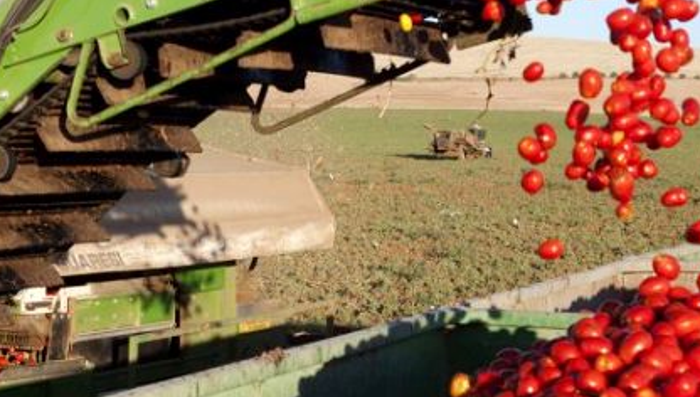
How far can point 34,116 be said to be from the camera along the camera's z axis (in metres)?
4.60

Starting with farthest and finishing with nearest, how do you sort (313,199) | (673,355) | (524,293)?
(313,199), (524,293), (673,355)

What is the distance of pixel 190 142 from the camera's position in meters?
5.44

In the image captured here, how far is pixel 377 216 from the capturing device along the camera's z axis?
83.6ft

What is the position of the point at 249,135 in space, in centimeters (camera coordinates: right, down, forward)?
(-383, -239, 4832)

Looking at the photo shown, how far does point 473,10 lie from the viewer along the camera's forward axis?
15.7 feet

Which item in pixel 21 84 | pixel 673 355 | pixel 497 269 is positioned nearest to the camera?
pixel 673 355

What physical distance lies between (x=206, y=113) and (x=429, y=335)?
1.59 m

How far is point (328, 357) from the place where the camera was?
17.5 feet

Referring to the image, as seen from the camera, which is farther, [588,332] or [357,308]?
[357,308]

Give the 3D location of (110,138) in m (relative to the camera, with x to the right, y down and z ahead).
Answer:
(-0.94, -0.23, 4.96)

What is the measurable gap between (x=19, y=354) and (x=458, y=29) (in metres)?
3.30

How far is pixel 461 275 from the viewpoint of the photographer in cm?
1660

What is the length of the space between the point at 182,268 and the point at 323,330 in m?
2.17

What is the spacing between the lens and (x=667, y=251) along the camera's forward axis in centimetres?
1044

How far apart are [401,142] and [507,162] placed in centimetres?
1148

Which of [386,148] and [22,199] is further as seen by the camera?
[386,148]

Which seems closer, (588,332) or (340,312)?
(588,332)

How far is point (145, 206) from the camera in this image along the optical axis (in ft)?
24.1

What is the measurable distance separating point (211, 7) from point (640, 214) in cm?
2297

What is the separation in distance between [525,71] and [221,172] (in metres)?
3.93

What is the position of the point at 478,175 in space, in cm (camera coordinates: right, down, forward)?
(373, -64, 3715)

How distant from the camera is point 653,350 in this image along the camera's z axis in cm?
376
